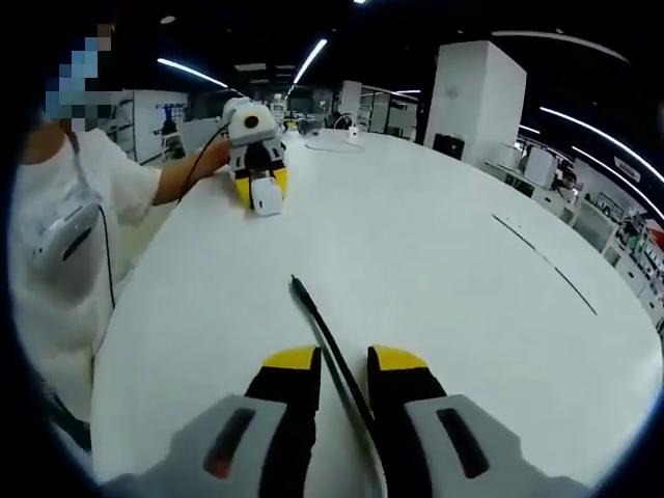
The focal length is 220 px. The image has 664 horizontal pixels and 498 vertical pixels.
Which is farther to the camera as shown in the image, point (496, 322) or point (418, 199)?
point (418, 199)

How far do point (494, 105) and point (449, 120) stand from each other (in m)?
0.748

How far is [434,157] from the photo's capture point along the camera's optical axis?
93.0cm

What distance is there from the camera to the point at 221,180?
0.372 metres

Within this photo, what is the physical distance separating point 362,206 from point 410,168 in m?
0.373

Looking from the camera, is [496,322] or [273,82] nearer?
[496,322]

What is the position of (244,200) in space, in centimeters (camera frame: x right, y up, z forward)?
(-14.1, 7.4, 28.2)

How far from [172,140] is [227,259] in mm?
5950

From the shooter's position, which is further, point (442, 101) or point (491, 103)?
point (442, 101)

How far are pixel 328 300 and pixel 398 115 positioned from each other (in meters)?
6.475

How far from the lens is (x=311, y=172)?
0.430 metres

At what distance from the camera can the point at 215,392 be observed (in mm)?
88

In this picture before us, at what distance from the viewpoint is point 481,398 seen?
0.095m

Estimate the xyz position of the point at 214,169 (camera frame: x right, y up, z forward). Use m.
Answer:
(-0.279, 0.180, 0.388)

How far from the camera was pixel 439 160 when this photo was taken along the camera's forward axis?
2.900ft

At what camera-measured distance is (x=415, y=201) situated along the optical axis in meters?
0.352

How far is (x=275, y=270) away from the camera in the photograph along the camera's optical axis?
7.07 inches

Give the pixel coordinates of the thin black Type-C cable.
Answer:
(331,341)
